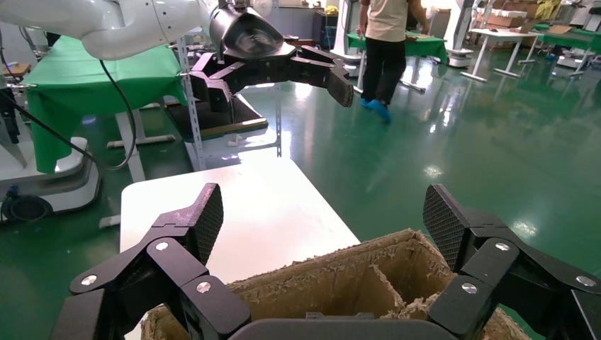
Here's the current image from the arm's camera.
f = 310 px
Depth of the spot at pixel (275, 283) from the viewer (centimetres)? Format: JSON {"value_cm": 39.5}
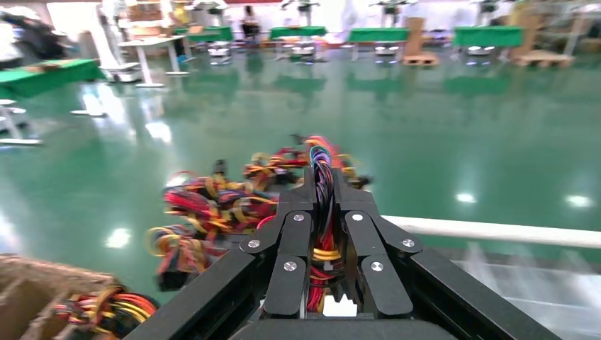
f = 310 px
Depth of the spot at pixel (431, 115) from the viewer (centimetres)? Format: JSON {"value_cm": 307.8}
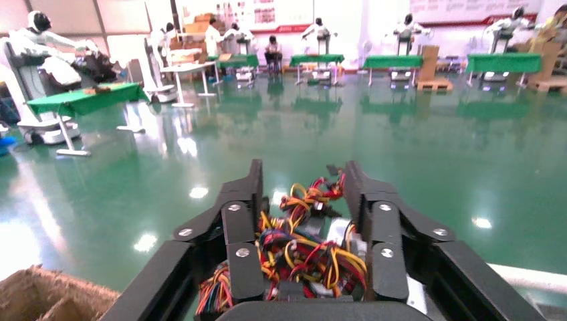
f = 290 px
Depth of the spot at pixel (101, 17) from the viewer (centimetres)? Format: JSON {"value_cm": 600.4}
